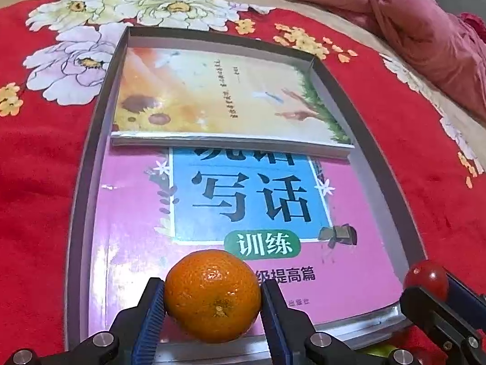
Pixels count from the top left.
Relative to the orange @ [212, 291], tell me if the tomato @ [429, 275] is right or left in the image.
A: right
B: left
A: right
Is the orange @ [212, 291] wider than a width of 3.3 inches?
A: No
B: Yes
A: No
